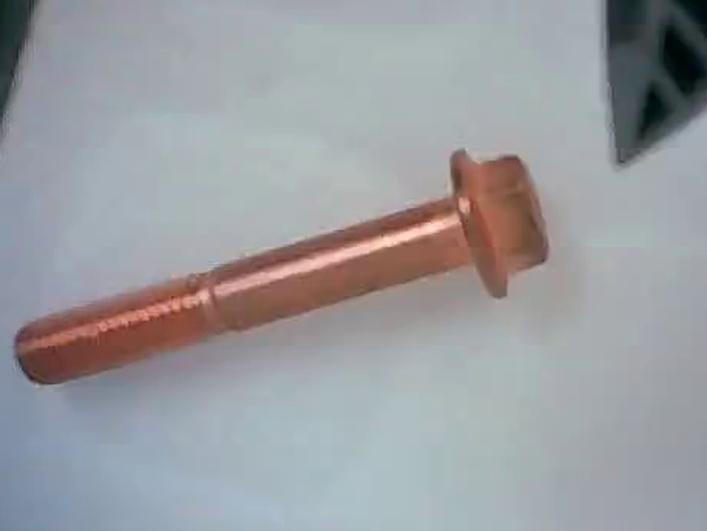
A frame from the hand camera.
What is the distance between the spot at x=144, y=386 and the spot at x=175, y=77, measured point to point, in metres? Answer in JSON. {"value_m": 0.093}
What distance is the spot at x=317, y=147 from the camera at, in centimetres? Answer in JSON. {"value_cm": 21.4}
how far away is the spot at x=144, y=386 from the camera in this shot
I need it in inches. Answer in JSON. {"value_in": 8.3}
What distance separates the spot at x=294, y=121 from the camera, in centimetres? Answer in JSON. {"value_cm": 21.4}
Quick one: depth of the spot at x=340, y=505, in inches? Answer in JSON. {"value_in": 8.4}
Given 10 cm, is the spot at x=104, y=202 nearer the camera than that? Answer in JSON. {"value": false}
